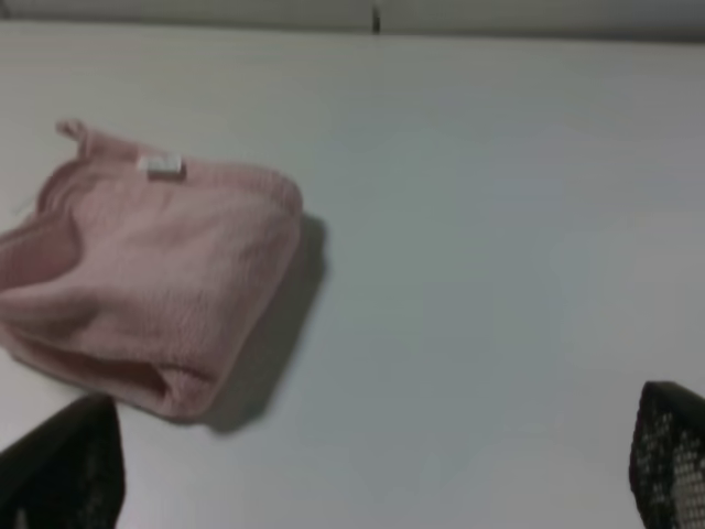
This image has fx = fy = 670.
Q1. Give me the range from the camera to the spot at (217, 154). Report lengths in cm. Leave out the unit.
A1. 57.9

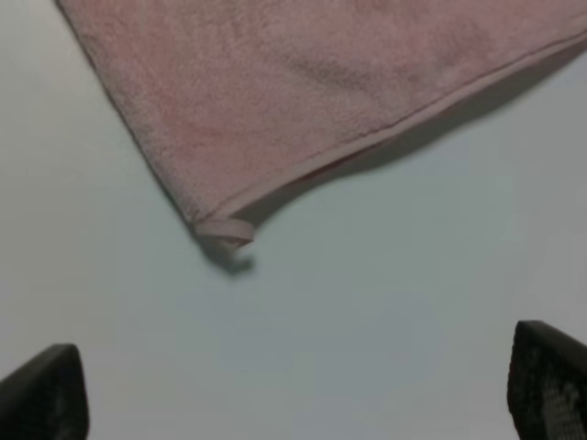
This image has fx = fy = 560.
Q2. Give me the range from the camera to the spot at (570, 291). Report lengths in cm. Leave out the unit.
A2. 33.3

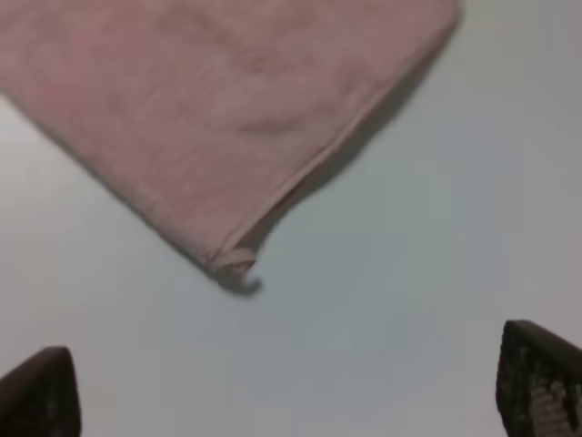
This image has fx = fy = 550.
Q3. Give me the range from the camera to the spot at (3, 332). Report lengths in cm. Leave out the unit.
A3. 32.8

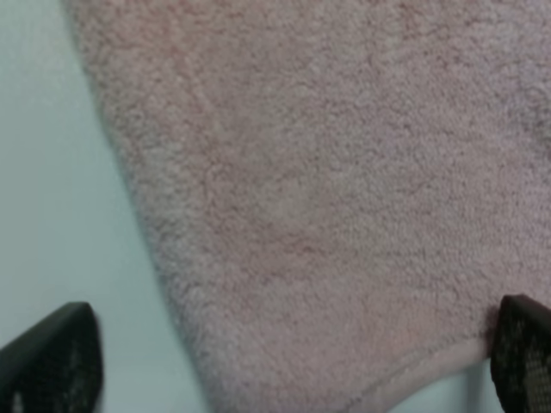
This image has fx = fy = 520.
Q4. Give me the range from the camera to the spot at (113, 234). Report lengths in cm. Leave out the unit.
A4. 12.3

